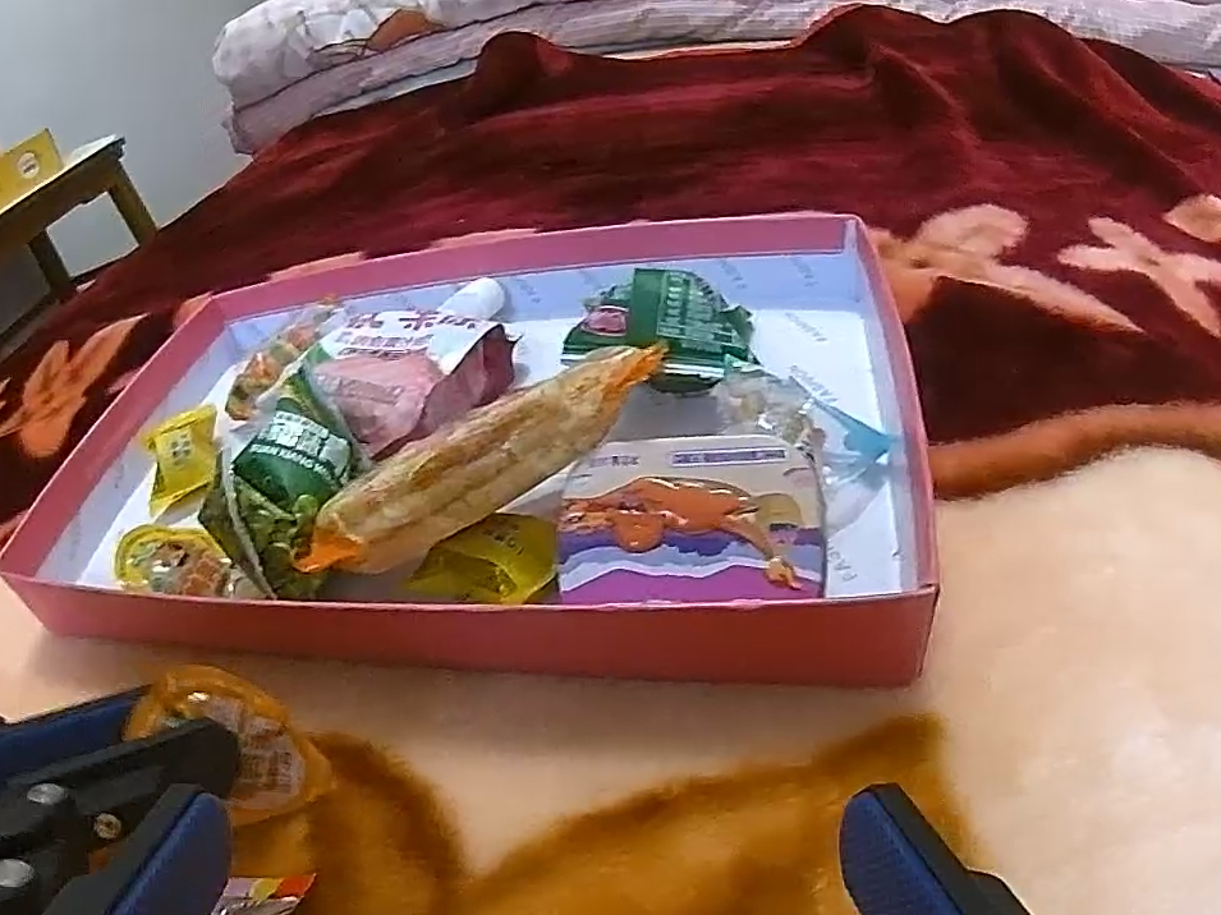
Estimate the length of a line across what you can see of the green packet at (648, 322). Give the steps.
Real size: about 4.9 cm
Edge pixels: (588, 303), (752, 355)
Apparent size = sqrt((752 - 588)^2 + (355 - 303)^2) = 172 px
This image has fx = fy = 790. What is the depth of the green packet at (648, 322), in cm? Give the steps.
Depth = focal length * real size / apparent size = 790 * 4.9 / 172 = 22.5 cm
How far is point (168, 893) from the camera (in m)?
0.086
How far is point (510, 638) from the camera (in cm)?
16.9
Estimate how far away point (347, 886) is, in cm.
15.9
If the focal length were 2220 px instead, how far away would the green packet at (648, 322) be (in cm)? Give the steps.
Depth = focal length * real size / apparent size = 2220 * 4.9 / 172 = 63.2 cm
